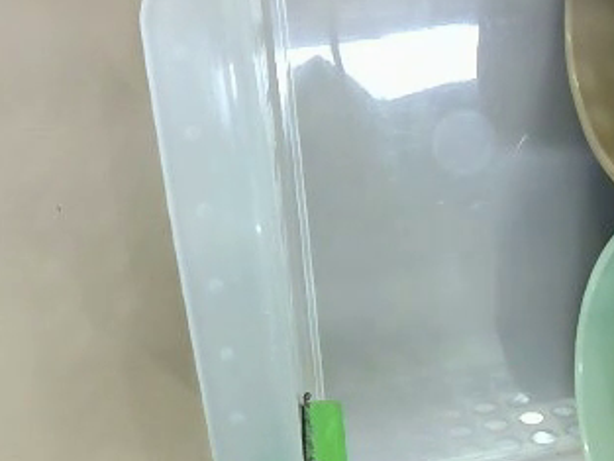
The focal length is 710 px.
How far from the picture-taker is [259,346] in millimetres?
89

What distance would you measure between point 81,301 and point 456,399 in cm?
10.2

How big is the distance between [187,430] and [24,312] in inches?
2.10

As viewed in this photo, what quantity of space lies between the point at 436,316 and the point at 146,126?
0.280ft

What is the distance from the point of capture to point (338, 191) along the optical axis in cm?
16.5

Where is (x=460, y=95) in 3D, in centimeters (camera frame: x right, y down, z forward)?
(3.6, -3.1, 16.1)

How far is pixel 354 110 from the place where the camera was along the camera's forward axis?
15.9 centimetres

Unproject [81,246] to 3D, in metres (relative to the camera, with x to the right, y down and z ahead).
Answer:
(-0.054, 0.004, 0.165)

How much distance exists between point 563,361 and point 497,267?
39 mm

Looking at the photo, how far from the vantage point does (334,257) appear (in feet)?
0.558

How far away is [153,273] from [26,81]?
5.5cm

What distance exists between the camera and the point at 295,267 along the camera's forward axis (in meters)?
0.168

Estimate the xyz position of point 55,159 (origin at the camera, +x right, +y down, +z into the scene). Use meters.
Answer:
(-0.058, -0.017, 0.158)

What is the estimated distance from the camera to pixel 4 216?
0.161m

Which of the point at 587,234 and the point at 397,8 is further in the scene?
the point at 587,234

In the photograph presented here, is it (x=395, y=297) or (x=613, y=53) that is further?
(x=395, y=297)

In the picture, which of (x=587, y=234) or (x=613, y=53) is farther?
(x=587, y=234)

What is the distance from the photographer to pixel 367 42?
154 millimetres

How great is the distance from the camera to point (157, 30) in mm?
75

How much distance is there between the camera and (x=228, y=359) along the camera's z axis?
8.8 cm

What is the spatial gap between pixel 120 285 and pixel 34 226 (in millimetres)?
26
